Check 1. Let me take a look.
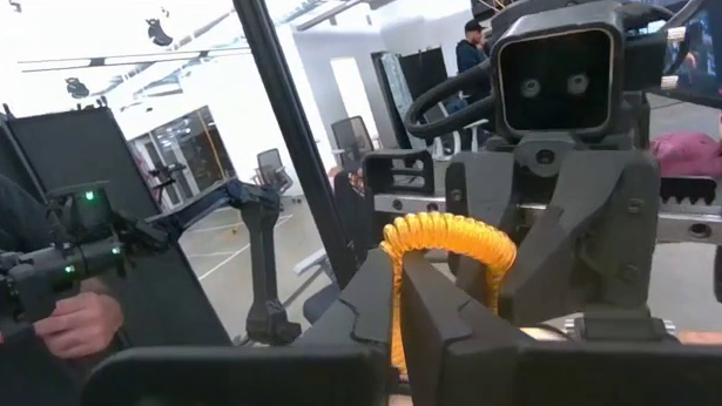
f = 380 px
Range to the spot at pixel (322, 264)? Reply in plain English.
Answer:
The spot at pixel (322, 264) sits about 218 cm away.
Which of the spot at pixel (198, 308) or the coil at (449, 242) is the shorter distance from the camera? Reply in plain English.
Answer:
Pretty sure it's the coil at (449, 242).
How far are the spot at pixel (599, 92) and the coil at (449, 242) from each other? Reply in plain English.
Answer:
That's roughly 11 cm.
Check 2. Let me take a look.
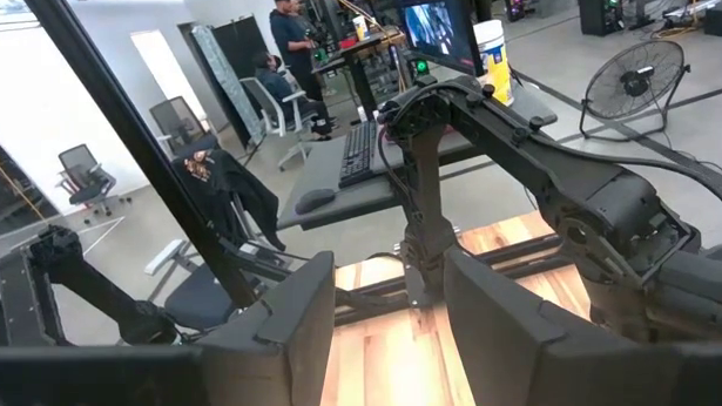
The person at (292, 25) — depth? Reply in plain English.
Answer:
Somewhere near 388 cm.
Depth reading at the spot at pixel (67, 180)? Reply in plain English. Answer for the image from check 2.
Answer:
Roughly 506 cm from the viewpoint.
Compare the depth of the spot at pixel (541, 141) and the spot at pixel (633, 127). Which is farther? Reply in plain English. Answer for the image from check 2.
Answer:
The spot at pixel (633, 127), it's more distant.
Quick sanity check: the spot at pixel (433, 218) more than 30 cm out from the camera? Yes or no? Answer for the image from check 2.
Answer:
yes
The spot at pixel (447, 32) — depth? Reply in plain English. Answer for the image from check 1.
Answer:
It's about 503 cm away.
